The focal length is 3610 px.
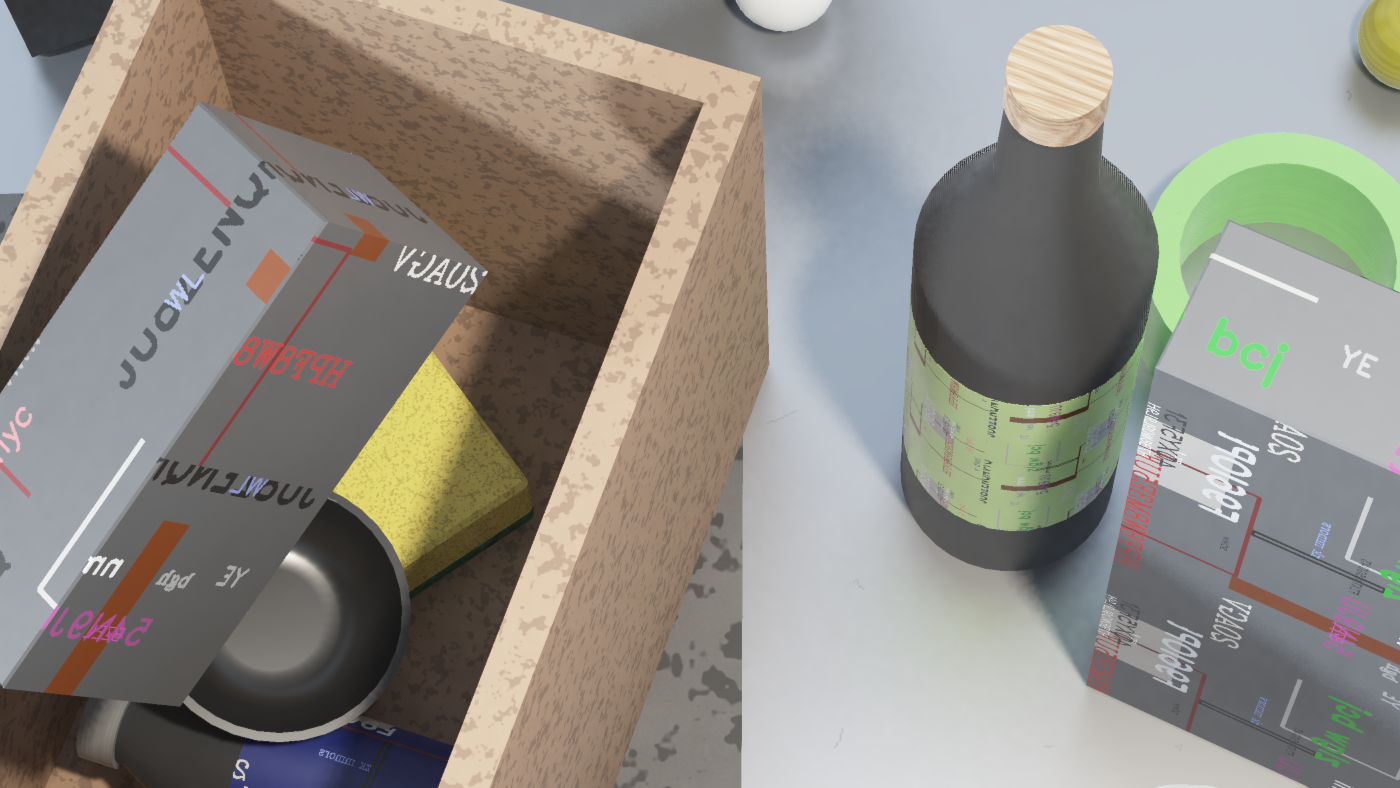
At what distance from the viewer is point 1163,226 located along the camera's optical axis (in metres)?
1.274

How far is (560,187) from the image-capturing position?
1.197 metres

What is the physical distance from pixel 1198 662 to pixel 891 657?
0.408 feet

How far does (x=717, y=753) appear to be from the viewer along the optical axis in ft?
4.109

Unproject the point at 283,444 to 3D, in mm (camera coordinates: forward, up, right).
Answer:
(1047, -15, -121)

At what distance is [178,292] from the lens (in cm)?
101.4

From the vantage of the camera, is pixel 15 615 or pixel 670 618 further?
pixel 670 618

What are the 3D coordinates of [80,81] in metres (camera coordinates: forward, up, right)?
(1.114, 0.096, -0.191)

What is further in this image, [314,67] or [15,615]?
[314,67]

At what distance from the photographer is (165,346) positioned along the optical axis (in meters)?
1.014

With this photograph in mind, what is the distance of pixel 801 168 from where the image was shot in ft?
4.400

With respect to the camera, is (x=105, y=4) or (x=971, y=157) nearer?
(x=971, y=157)

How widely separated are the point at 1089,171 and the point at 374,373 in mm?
216

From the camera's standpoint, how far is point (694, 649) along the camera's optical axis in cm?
126.8

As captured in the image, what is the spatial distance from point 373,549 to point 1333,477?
0.354 m

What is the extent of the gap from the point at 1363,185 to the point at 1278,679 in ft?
0.676

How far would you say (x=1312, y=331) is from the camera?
100.6 cm
